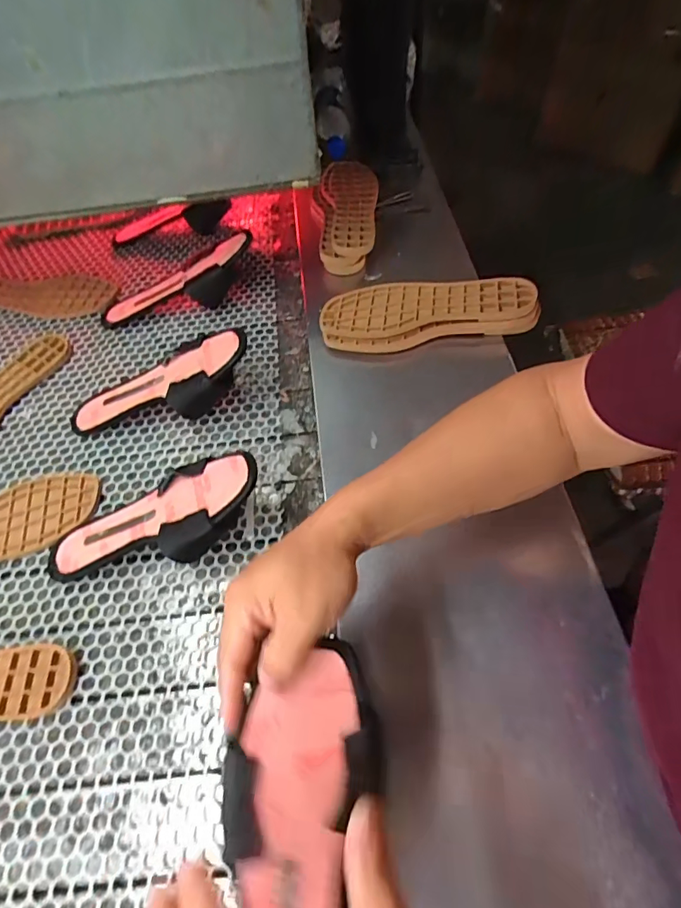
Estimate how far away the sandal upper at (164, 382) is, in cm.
59.2
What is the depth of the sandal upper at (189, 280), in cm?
69.8
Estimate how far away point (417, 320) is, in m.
0.56
